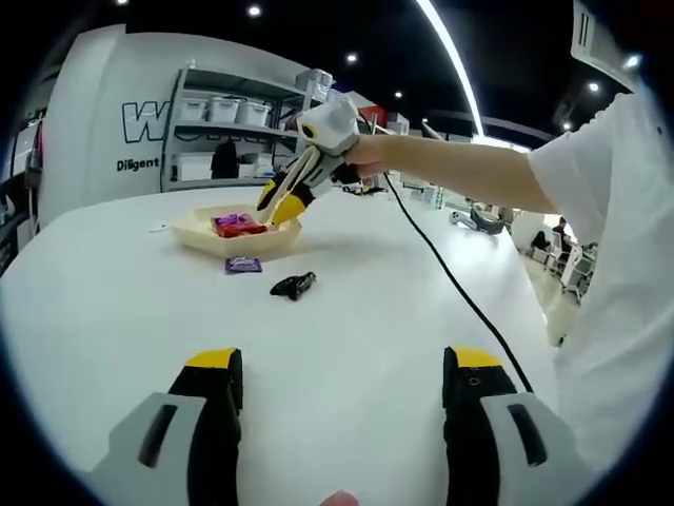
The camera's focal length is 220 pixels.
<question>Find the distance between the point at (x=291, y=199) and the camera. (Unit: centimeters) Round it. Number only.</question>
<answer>29</answer>
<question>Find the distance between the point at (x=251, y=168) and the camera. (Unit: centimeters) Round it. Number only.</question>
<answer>240</answer>
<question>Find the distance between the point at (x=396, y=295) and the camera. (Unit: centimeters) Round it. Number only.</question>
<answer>24</answer>
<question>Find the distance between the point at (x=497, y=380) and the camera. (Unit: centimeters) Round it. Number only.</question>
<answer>7</answer>
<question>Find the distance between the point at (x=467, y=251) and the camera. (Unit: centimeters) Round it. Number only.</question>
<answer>46</answer>
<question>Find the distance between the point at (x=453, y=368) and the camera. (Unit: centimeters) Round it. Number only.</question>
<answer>9</answer>
